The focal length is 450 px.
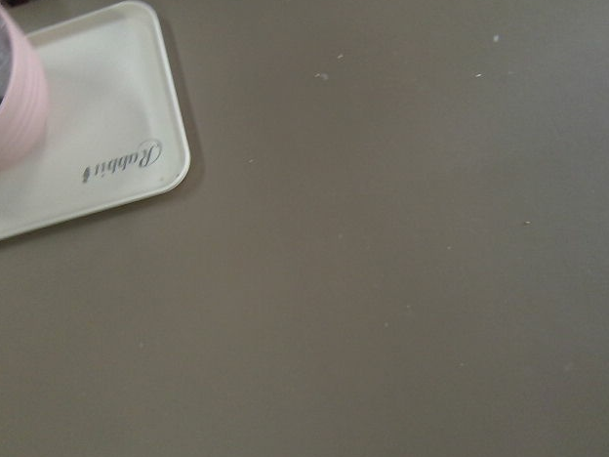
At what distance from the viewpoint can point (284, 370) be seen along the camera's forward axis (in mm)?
397

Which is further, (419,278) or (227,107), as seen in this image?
(227,107)

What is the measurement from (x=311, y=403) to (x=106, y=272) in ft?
0.738

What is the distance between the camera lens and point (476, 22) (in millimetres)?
429

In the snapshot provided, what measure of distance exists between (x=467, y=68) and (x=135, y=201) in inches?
13.34

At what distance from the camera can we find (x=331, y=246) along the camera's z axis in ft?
1.346

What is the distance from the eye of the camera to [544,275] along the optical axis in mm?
387

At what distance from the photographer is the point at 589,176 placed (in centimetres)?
39.6

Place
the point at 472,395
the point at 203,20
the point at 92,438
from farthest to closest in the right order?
the point at 203,20, the point at 92,438, the point at 472,395

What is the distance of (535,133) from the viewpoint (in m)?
0.407

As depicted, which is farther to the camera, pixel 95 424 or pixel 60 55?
pixel 60 55

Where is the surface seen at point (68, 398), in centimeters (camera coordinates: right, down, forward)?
(-21.5, 15.6, 41.4)

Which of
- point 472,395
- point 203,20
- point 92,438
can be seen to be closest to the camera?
point 472,395

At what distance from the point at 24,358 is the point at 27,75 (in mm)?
259

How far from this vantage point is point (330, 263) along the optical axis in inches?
16.06

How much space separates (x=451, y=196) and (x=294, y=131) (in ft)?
0.515

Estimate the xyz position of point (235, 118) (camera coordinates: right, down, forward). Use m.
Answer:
(-0.066, -0.106, 0.439)

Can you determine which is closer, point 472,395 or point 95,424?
point 472,395

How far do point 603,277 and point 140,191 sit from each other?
42.0 centimetres

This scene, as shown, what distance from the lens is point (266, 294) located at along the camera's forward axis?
0.410 m

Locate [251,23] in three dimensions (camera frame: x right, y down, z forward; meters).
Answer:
(-0.053, -0.204, 0.453)

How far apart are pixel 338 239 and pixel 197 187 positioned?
0.468 ft

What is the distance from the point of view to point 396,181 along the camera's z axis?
41.3 centimetres
